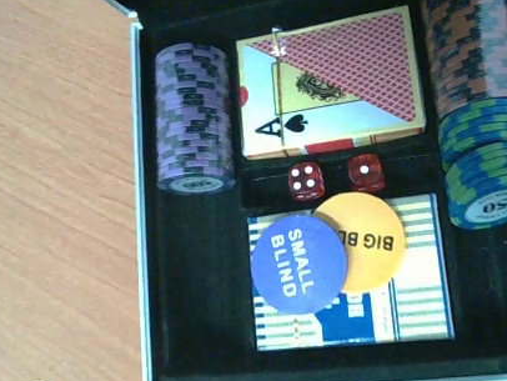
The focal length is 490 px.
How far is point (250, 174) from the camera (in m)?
0.256
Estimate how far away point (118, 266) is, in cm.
28.7
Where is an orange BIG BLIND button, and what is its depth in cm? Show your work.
Location: (367, 224)
Endpoints: (348, 192), (382, 284)
Span in the image = √((382 - 348)² + (284 - 192)²) = 98 px
True span ≈ 4.6 cm
Depth = focal length × true span / span in the image = 490 × 4.6 / 98 = 23.0 cm
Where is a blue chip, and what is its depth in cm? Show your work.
Location: (297, 261)
Endpoints: (299, 215), (299, 314)
Span in the image = 314 - 215 = 99 px
True span ≈ 4.6 cm
Depth = focal length × true span / span in the image = 490 × 4.6 / 99 = 22.8 cm
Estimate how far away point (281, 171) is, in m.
0.257
